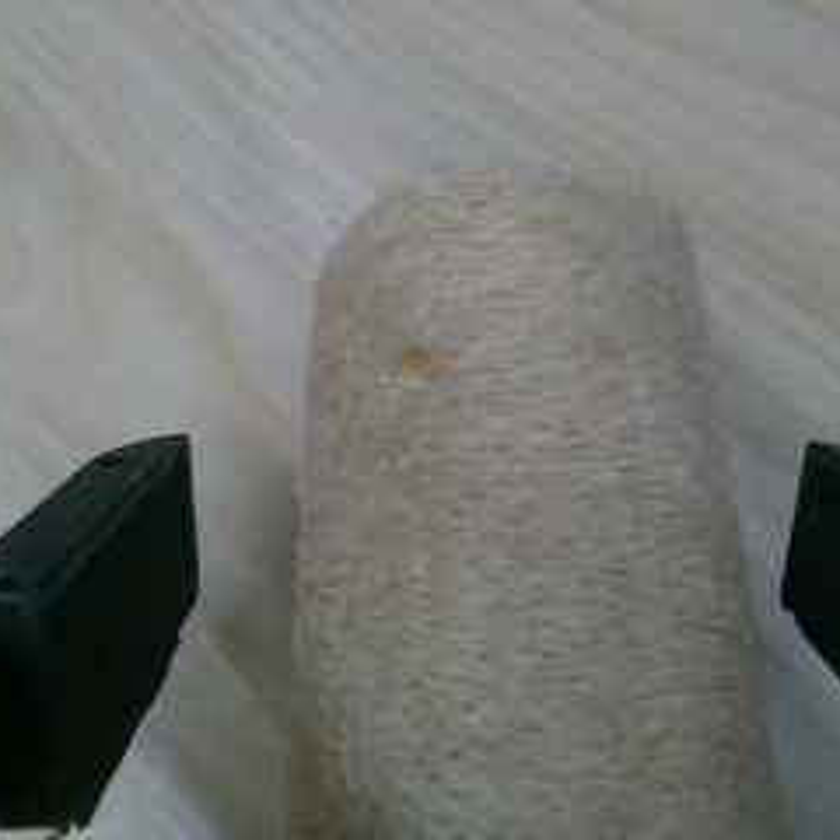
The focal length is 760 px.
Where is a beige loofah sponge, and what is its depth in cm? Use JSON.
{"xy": [526, 656], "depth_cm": 6.2}
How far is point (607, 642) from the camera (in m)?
0.062
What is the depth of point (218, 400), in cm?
11.9
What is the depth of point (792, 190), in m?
0.133
